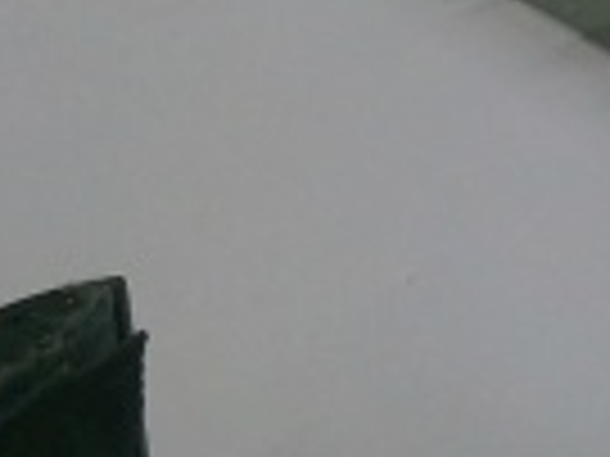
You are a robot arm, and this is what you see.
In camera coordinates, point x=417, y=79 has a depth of 294 millimetres.
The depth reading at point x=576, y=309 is 219 millimetres.
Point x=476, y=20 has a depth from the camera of 317 millimetres.
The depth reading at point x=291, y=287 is 234 millimetres.
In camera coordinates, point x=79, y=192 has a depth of 266 millimetres.
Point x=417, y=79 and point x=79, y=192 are 99 millimetres apart.
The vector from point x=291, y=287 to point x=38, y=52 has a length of 130 millimetres.
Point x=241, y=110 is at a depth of 288 millimetres.
